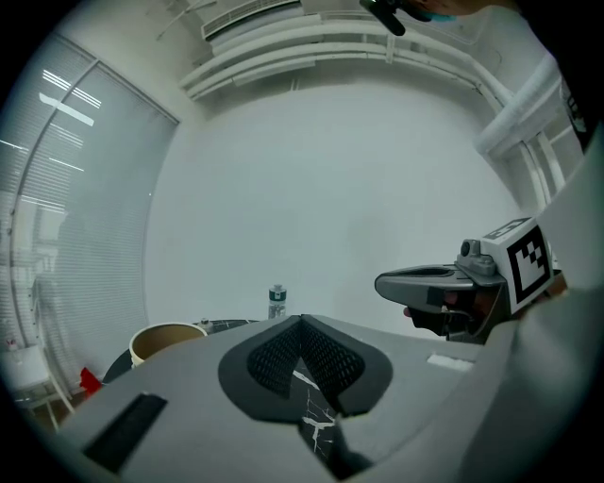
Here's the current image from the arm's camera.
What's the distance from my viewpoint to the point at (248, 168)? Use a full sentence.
The z-distance from the camera to the point at (248, 168) is 95.2 cm.

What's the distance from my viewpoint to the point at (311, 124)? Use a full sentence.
The z-distance from the camera to the point at (311, 124) is 90.1 cm.

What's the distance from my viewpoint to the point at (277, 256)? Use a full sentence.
The z-distance from the camera to the point at (277, 256) is 83.4 cm.

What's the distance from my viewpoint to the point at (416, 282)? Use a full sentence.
The z-distance from the camera to the point at (416, 282) is 11.3 cm.

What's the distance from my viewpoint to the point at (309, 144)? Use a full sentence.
The z-distance from the camera to the point at (309, 144) is 88.1 cm.

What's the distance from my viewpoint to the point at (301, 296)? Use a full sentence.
The z-distance from the camera to the point at (301, 296) is 78.0 cm.

